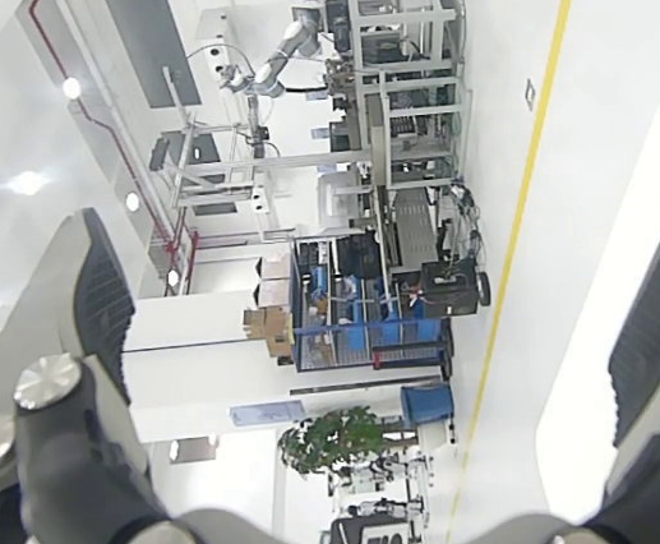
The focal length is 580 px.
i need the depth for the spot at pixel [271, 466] It's roughly 738.4 cm from the lens.
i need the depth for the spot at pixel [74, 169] It's roughly 654.8 cm from the lens.
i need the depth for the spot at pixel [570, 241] It's roughly 243.7 cm from the lens.
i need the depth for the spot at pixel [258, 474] It's roughly 741.7 cm from the lens.
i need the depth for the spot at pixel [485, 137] It's roughly 358.6 cm from the lens.
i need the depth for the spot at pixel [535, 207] It's roughly 282.3 cm from the lens.
